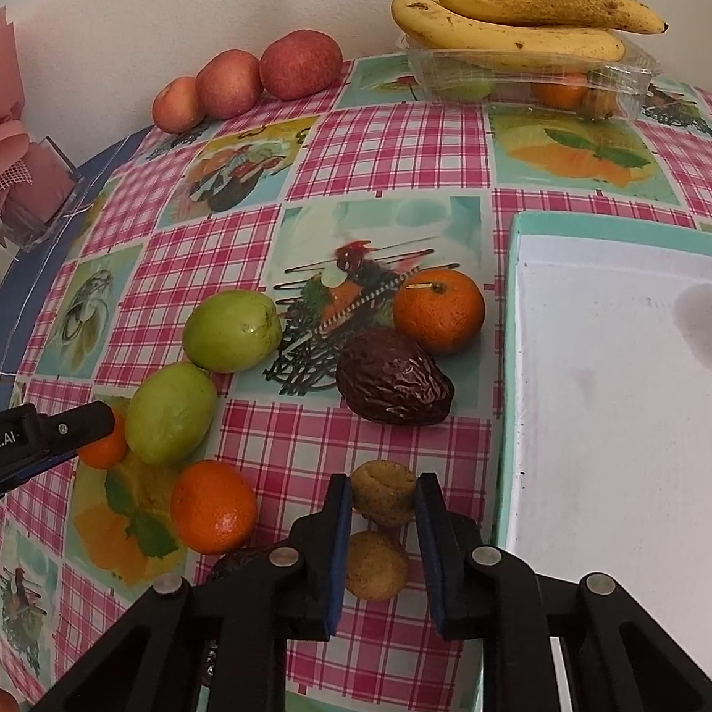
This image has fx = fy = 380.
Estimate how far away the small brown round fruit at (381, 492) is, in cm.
13.4
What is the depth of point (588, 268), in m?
0.147
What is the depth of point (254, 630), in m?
0.053
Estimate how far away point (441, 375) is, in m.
0.134
